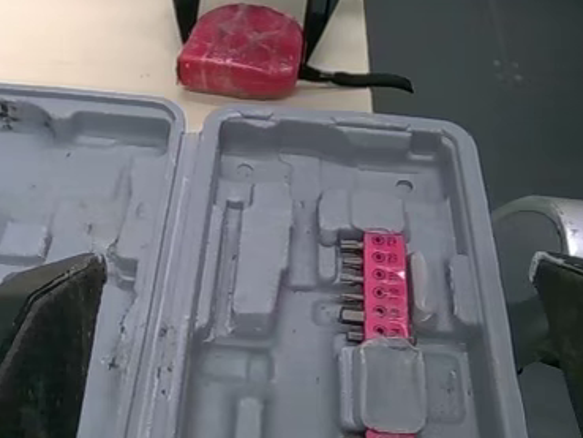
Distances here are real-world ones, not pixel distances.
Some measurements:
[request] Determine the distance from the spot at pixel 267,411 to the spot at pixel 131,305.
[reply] Roughly 62 mm.
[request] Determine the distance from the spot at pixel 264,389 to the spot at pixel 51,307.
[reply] Roughly 151 mm.
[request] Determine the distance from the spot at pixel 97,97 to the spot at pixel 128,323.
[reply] Roughly 108 mm.
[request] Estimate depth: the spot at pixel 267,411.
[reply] Roughly 213 mm.
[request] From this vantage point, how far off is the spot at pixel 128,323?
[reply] Roughly 218 mm.
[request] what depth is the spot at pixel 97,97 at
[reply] Roughly 270 mm.
